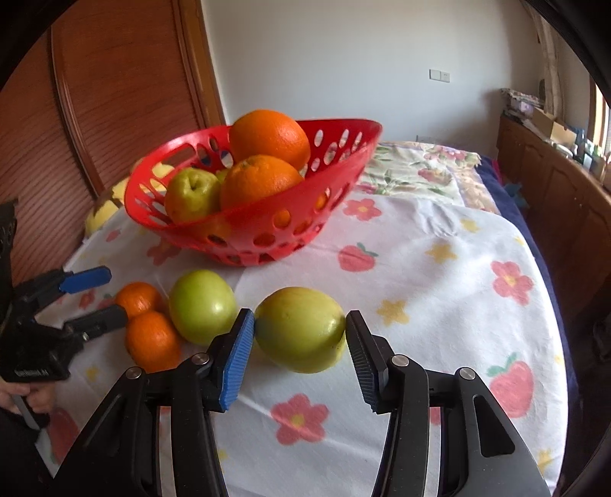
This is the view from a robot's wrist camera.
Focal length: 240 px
1. Find the depth of the point at x=138, y=247. (in centimetres) Answer in JSON.
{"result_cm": 26.7}
2. Give an estimate of the distance between the yellow-green apple at x=300, y=329 and the point at x=383, y=307. (in centimetres) Answer in JSON.
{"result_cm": 8.8}
3. If you measured straight from the green apple at x=202, y=306 to the point at x=394, y=357 with a ruler, what would you get (centimetres)? Answer in JSON.
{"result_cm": 11.2}
4. In this image, which is closer: the floral quilt at x=420, y=168 or the yellow-green apple at x=300, y=329? Answer in JSON.
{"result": "yellow-green apple"}
5. If you measured straight from the red perforated basket at x=267, y=222 to the floral quilt at x=420, y=168 with a ruler, what would you get (centimetres)? Answer in JSON.
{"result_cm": 99.9}
6. Distance of the red perforated basket at x=267, y=222 from the lens (centimetres)? Answer in JSON.
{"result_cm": 13.1}
7. Depth reading at the point at x=394, y=357 (centimetres)? Answer in JSON.
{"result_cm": 7.6}
